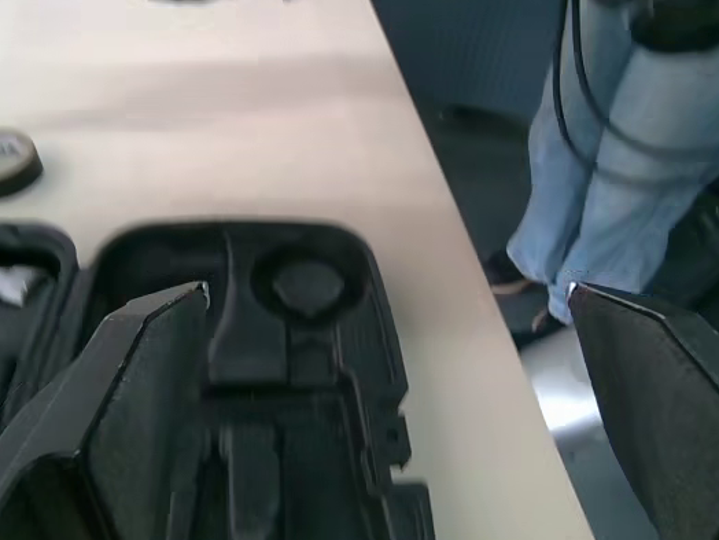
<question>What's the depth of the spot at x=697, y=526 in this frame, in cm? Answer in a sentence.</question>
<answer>Its depth is about 6.9 centimetres.</answer>
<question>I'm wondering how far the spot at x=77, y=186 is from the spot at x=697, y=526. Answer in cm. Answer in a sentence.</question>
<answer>I get 35.3 centimetres.</answer>
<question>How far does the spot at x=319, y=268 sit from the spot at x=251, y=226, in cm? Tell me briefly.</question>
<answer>approx 4.2 centimetres</answer>
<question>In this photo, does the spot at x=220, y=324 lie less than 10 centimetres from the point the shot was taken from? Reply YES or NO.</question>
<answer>NO</answer>
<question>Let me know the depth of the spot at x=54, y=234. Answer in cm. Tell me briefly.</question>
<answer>Somewhere near 26.9 centimetres.</answer>
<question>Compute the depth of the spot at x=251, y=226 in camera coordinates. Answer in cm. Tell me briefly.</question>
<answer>Close to 28.2 centimetres.</answer>
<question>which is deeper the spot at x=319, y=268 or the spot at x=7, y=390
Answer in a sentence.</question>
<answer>I'd go with the spot at x=319, y=268.</answer>
